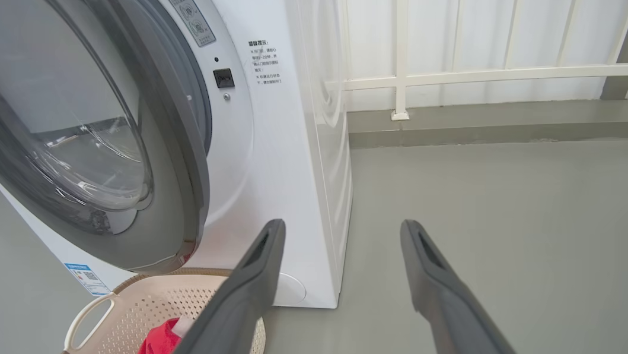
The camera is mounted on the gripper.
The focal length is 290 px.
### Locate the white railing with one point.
[517, 74]

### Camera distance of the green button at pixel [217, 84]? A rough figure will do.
Can't see any green button

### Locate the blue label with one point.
[88, 276]

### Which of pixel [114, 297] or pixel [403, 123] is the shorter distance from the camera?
Pixel [114, 297]

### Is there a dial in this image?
No

